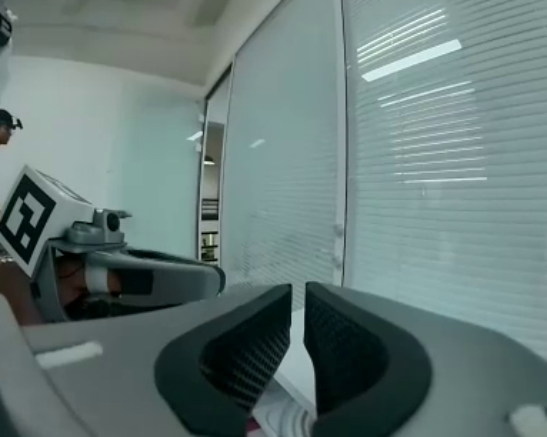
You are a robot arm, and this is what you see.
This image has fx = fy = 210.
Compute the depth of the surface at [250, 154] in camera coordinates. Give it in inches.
Depth: 48.2 inches.
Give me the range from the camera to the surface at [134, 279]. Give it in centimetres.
About 13.9 centimetres.
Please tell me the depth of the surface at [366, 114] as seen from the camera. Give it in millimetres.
The camera is 561 millimetres from the surface at [366, 114].
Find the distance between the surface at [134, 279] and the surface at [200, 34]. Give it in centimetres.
It's about 341.8 centimetres.
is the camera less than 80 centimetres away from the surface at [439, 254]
yes
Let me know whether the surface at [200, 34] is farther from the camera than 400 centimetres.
no
